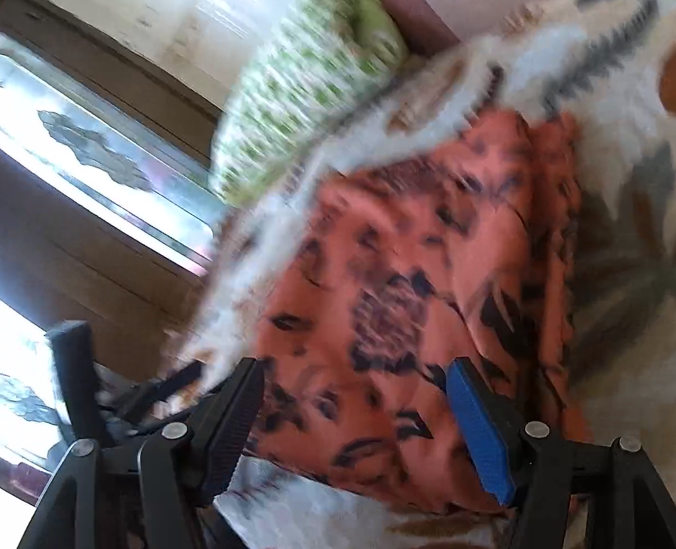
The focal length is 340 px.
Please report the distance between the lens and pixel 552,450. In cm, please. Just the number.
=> 6.2
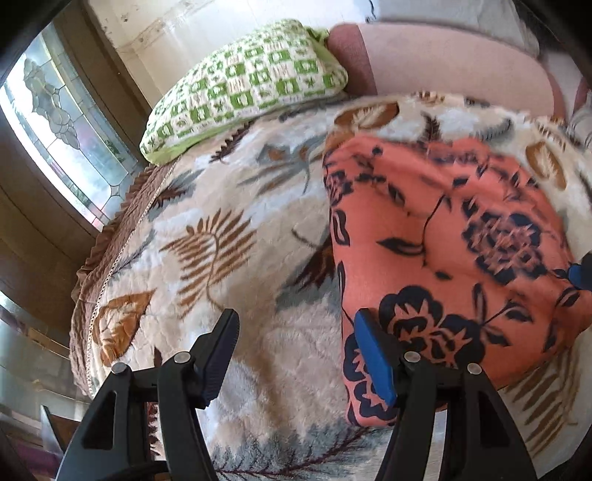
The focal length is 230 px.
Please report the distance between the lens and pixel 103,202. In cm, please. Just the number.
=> 65.1
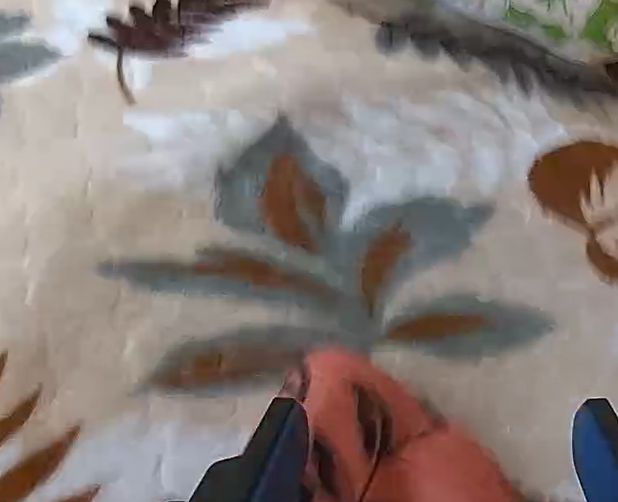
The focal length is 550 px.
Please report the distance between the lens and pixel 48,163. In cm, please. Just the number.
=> 23.0
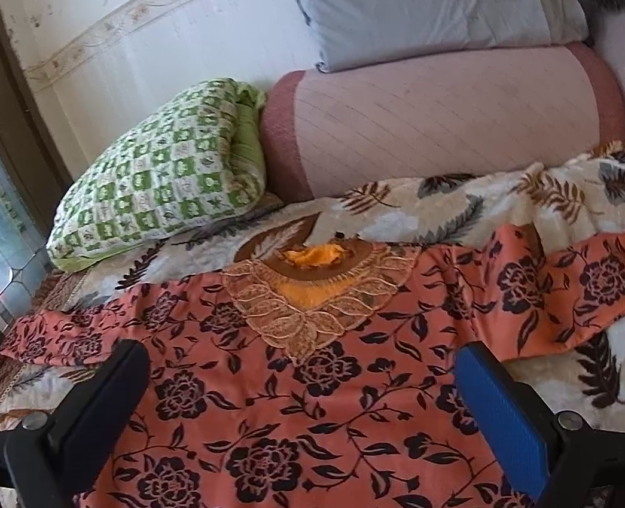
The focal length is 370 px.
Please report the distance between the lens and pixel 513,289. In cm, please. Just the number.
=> 34.5
